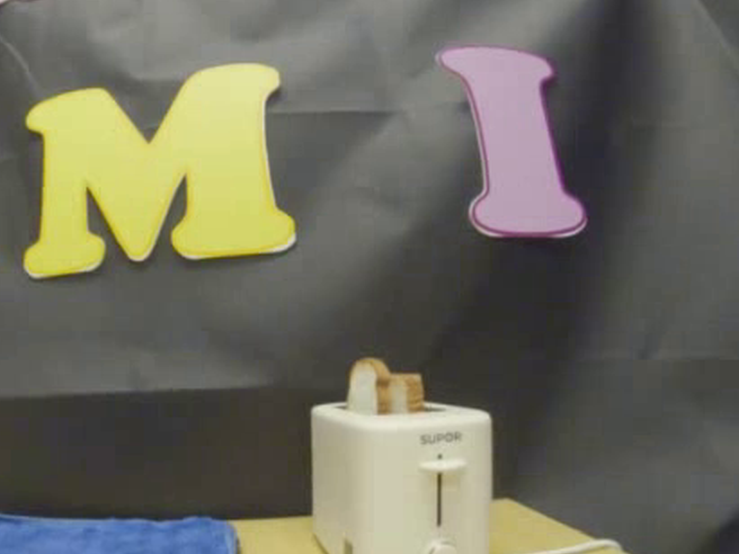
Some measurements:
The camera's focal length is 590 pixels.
the spot at pixel (214,484) depth value	65.9 centimetres.
measured depth of the spot at pixel (58,220)	71.8 centimetres.
the spot at pixel (308,335) distance from viewpoint	69.8 centimetres.
the spot at pixel (89,89) depth (from camera)	77.2 centimetres.
